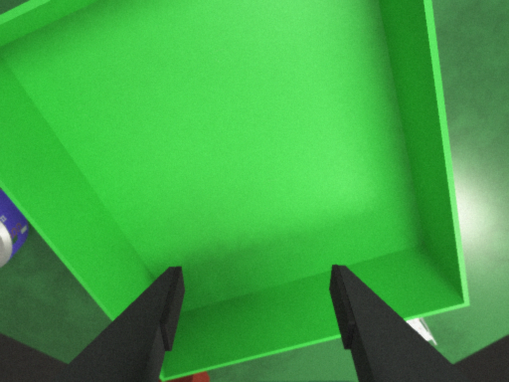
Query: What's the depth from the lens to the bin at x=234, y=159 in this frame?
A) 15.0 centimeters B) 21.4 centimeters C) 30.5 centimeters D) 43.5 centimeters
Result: C
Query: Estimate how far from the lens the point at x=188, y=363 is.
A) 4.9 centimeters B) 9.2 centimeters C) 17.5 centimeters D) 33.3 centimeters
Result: D
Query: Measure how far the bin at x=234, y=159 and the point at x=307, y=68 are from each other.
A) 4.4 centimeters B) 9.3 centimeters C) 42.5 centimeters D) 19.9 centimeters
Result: B
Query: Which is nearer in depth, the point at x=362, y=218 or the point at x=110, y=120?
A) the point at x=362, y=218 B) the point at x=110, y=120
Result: B
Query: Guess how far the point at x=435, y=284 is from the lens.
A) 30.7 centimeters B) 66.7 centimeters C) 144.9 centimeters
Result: A
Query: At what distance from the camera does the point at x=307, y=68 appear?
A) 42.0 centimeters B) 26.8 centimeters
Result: B
